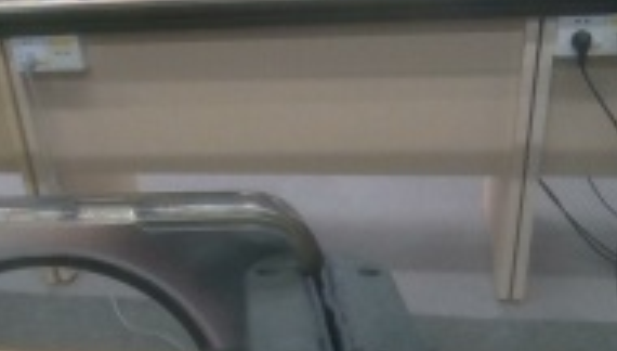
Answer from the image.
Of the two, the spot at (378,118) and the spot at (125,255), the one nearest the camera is the spot at (125,255).
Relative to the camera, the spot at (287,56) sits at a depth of 1.6 m.
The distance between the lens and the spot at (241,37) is 1.6 m.
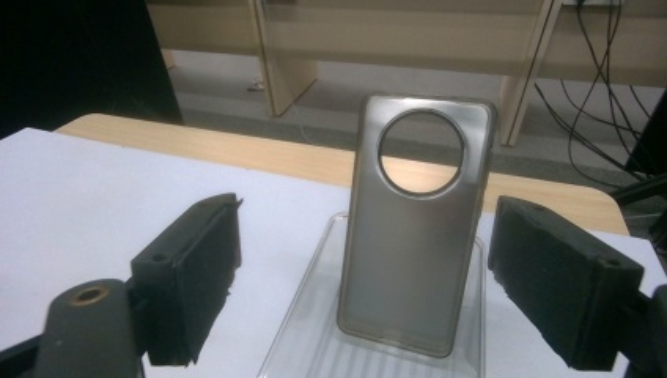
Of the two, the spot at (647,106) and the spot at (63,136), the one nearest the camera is the spot at (63,136).
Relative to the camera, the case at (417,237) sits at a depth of 0.2 m.
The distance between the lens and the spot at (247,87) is 2.2 m.
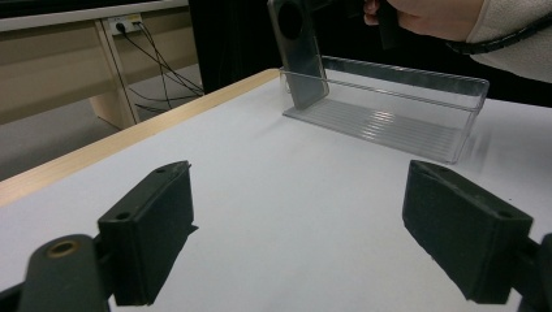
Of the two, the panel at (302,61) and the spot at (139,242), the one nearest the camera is the spot at (139,242).
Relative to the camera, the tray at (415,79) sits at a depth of 0.4 m.
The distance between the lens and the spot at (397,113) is 0.3 m.
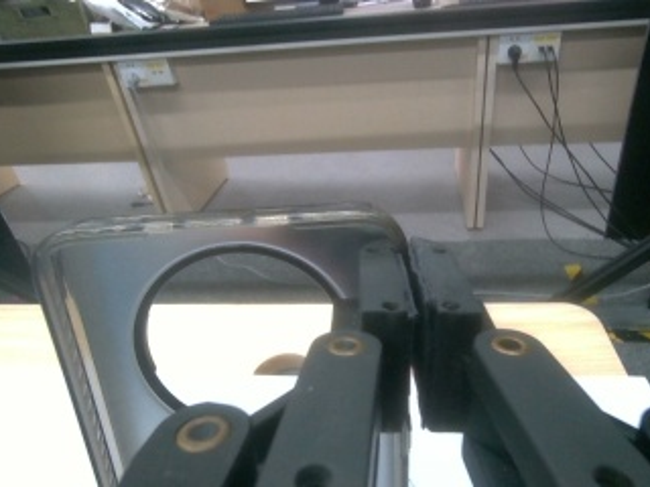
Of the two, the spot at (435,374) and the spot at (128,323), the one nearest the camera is the spot at (435,374).
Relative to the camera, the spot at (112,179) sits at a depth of 2.4 m.
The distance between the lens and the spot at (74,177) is 2.5 m.
